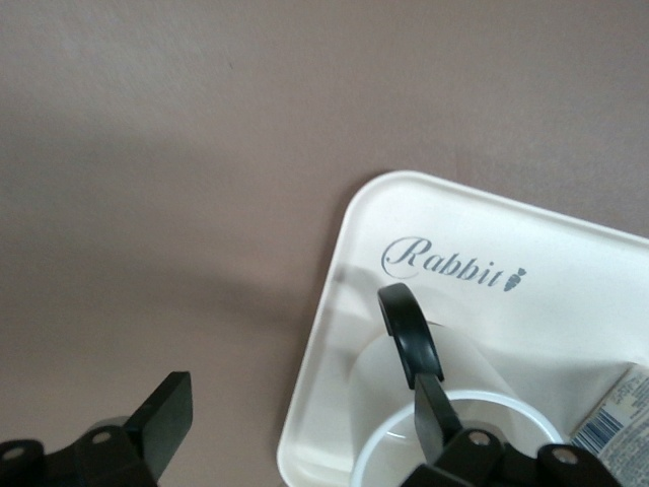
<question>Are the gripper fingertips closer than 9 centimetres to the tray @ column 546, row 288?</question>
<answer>no</answer>
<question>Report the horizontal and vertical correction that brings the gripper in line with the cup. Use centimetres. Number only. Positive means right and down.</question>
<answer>7.8, -0.4</answer>
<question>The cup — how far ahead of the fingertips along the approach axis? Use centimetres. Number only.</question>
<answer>0.8</answer>
